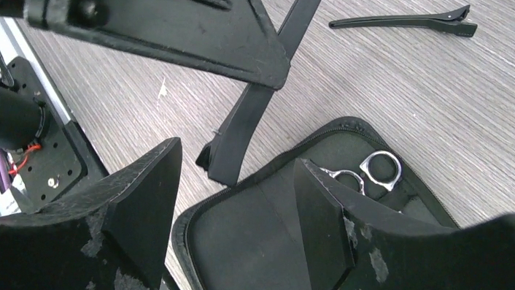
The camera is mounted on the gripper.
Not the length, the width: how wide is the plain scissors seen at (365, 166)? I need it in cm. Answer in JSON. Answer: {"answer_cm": 2.8}
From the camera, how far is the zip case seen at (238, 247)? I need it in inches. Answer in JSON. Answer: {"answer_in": 10.3}
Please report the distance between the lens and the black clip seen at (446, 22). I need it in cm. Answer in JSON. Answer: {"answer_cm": 25.9}
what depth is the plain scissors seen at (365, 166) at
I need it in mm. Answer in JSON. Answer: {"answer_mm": 253}
